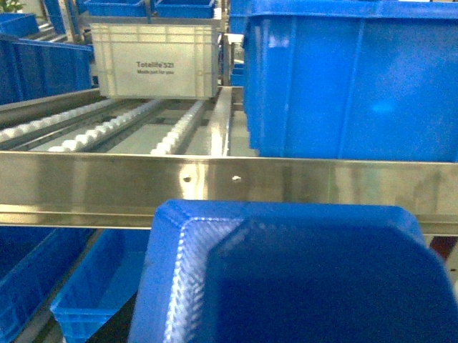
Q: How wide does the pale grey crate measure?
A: 0.215 m.
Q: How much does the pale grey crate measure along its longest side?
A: 0.376 m.
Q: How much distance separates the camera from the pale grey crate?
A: 0.900 m.
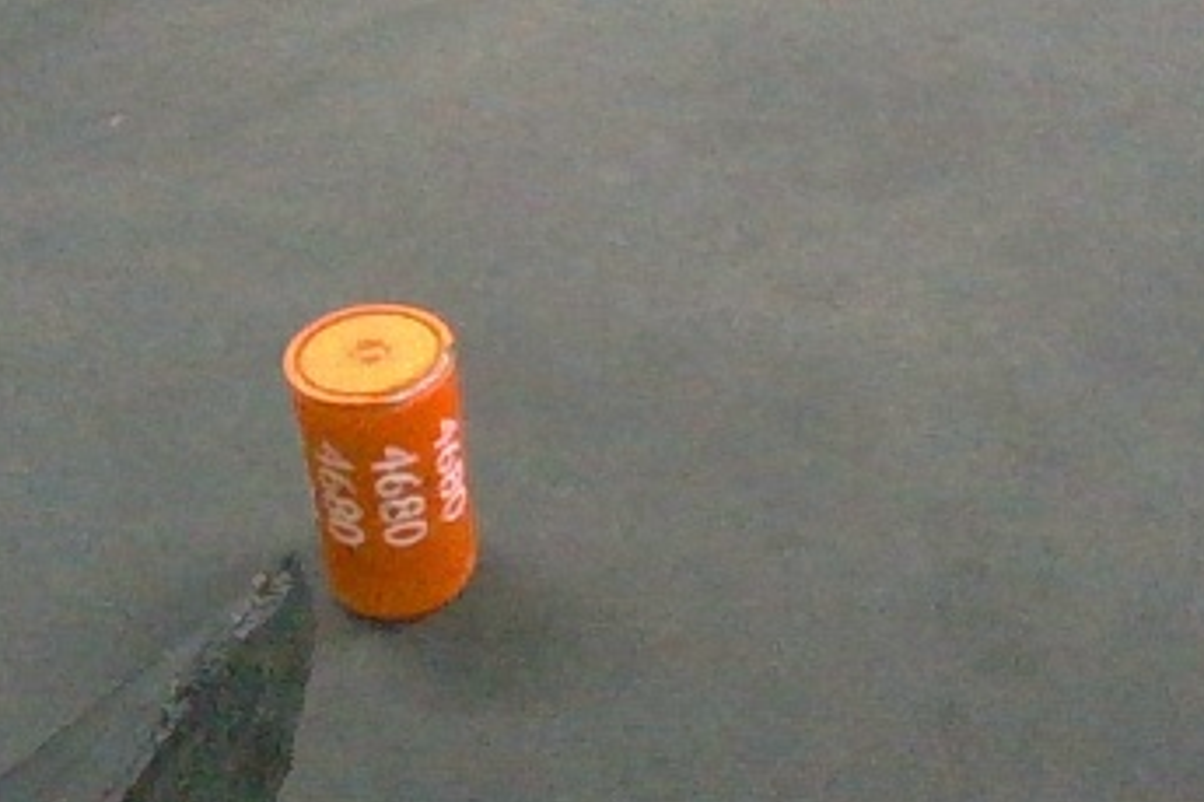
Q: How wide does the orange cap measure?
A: 0.043 m.
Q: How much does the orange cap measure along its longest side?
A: 0.092 m.
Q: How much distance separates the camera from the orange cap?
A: 0.370 m.
